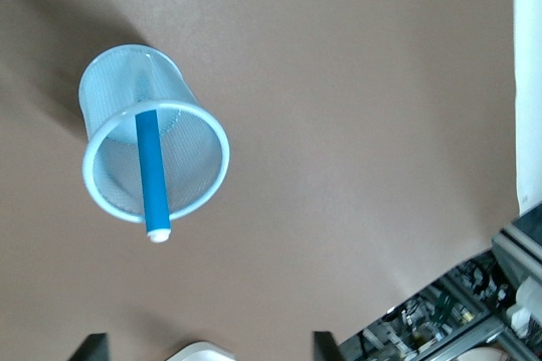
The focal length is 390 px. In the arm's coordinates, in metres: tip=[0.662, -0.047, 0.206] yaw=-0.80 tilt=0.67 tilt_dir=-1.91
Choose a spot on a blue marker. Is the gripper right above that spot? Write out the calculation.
Blue marker: pixel (150, 176)
Where the gripper would land: (155, 184)
Gap right in the image ≈ -0.001 m
Gap up in the image ≈ 0.003 m
Image right, in the arm's axes = (cos(yaw), sin(yaw)) = (cos(-0.80), sin(-0.80)) = (0.697, -0.717)
Image up, in the arm's axes = (-sin(yaw), cos(yaw)) = (0.717, 0.697)
Move = gap right × image right + gap up × image up = -0.001 × (0.697, -0.717) + 0.003 × (0.717, 0.697) = (0.001, 0.003) m
Target = tip + move = (0.662, -0.047) + (0.001, 0.003) = (0.663, -0.044) m
Length of the move = √(0.001² + 0.003²) = 0.003 m
Lined up (within 0.02 m)? 0.003 < 0.02, so yes
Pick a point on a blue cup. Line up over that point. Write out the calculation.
Blue cup: pixel (117, 84)
Where the gripper would land: (155, 184)
Gap right in the image ≈ -0.009 m
Gap up in the image ≈ 0.050 m
Image right, in the arm's axes = (cos(yaw), sin(yaw)) = (cos(-0.80), sin(-0.80)) = (0.697, -0.717)
Image up, in the arm's axes = (-sin(yaw), cos(yaw)) = (0.717, 0.697)
Move = gap right × image right + gap up × image up = -0.009 × (0.697, -0.717) + 0.050 × (0.717, 0.697) = (0.030, 0.041) m
Target = tip + move = (0.662, -0.047) + (0.030, 0.041) = (0.692, -0.006) m
Length of the move = √(0.030² + 0.041²) = 0.051 m
Lined up before moving (within 0.02 m)? 0.051 ≥ 0.02, so no
